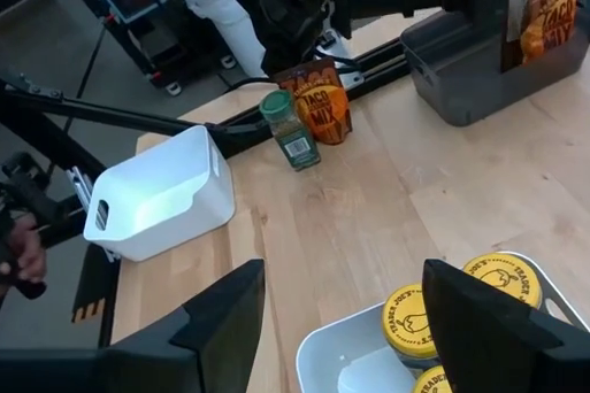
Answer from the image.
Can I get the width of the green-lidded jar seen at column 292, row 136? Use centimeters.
3.9 cm
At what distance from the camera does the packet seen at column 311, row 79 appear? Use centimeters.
46.8 cm
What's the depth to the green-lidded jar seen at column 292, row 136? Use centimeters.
47.8 cm
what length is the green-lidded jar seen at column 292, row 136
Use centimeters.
10.9 cm
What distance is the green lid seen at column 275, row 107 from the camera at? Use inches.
17.7 in
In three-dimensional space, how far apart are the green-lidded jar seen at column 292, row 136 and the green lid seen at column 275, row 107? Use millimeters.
45 mm
